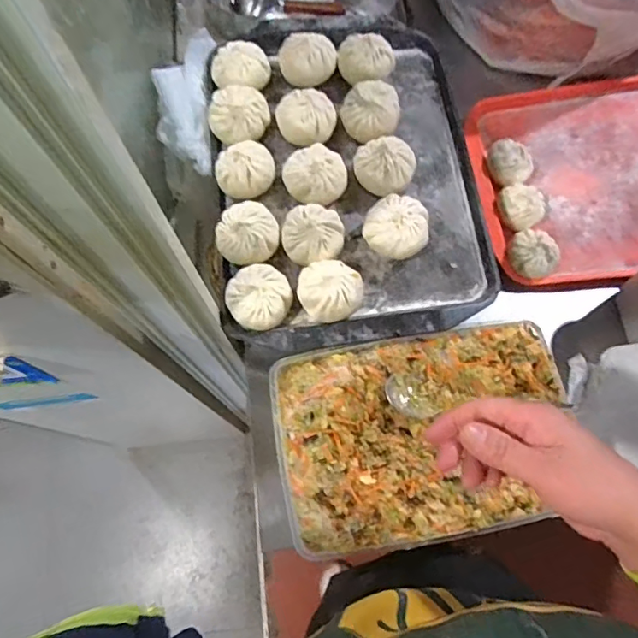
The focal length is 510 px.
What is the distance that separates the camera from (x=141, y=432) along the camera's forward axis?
1465 mm

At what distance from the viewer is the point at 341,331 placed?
1.710 feet

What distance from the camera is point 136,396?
1.46m

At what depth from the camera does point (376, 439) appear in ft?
1.63

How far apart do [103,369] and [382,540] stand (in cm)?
117.7

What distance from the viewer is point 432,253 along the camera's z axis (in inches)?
22.34

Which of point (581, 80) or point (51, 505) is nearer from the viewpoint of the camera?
point (581, 80)

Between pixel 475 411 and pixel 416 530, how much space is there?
17.5cm

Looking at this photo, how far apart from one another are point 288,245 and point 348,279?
0.259 ft

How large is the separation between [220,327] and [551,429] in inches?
13.68

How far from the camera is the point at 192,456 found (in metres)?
1.46

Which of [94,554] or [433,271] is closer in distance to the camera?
[433,271]

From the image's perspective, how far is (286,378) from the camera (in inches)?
20.42

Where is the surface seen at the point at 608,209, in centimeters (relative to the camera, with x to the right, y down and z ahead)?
(40.3, -15.2, 71.2)

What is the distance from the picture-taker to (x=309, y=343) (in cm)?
52.3

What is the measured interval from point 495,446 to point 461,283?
0.860 feet

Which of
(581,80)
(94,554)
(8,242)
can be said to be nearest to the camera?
(8,242)

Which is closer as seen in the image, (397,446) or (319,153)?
(397,446)

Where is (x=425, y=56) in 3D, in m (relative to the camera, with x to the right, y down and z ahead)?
(0.135, -0.332, 0.648)

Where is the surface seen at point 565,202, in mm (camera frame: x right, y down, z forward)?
(346, -164, 717)

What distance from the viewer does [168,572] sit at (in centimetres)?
137.0

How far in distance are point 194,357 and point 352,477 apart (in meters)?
0.27

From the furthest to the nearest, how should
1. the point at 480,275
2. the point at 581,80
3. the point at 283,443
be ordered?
the point at 581,80
the point at 480,275
the point at 283,443
